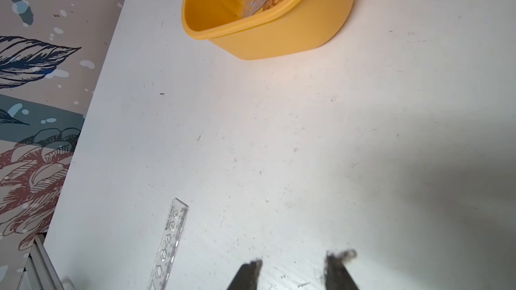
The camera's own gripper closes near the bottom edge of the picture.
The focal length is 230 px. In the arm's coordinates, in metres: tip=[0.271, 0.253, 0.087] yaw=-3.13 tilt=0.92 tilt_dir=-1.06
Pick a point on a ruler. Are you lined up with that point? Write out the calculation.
Ruler: at (175, 220)
Where the gripper would land, going straight down: (349, 255)
Gap right in the picture ≈ -0.194 m
Gap up in the picture ≈ 0.019 m
Picture right, in the arm's axes = (cos(yaw), sin(yaw)) = (cos(-3.13), sin(-3.13)) = (-1.000, -0.012)
Picture up, in the arm's axes = (-sin(yaw), cos(yaw)) = (0.012, -1.000)
Move = gap right × picture right + gap up × picture up = -0.194 × (-1.000, -0.012) + 0.019 × (0.012, -1.000) = (0.194, -0.017) m
Goal = tip + move = (0.271, 0.253) + (0.194, -0.017) = (0.465, 0.236) m
Distance to move = √(0.194² + (-0.017)²) = 0.195 m
Lined up (within 0.02 m)? 0.195 ≥ 0.02, so no
